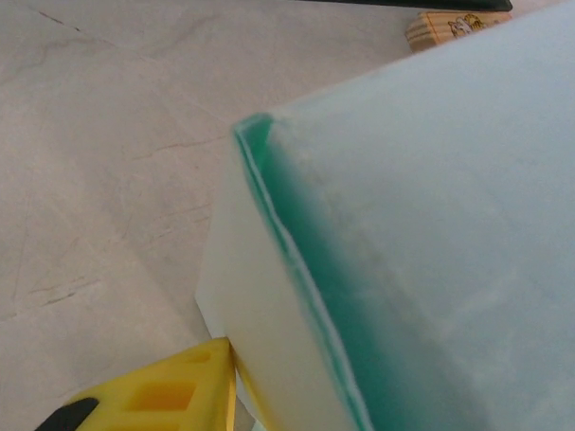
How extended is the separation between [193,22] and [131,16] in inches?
1.05

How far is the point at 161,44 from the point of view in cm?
15.8

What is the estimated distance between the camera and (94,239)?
123mm

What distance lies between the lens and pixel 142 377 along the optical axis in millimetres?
69

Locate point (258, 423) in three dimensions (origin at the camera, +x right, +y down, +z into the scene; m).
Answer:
(-0.009, 0.065, 0.114)

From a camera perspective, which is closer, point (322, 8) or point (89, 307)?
point (89, 307)

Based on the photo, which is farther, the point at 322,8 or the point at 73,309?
the point at 322,8

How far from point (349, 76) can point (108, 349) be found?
15.2 centimetres

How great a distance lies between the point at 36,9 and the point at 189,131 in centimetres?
8.2

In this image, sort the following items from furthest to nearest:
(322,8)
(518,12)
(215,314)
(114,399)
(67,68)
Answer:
(518,12) → (322,8) → (67,68) → (215,314) → (114,399)

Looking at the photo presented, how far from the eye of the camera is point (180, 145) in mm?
143

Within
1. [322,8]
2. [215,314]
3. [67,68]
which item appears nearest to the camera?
[215,314]

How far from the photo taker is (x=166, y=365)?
0.245 feet

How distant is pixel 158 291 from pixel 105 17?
0.394 feet

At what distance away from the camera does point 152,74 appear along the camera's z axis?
0.497 ft

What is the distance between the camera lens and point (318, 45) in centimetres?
18.1

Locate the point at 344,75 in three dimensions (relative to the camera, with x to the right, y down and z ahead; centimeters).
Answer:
(2.7, -6.7, 17.8)

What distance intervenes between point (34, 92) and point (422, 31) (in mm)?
178

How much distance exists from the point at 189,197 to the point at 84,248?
0.129ft

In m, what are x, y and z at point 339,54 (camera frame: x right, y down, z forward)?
(0.025, -0.079, 0.183)

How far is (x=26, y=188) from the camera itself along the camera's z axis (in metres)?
0.123

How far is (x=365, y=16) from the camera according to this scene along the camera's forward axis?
7.77 inches
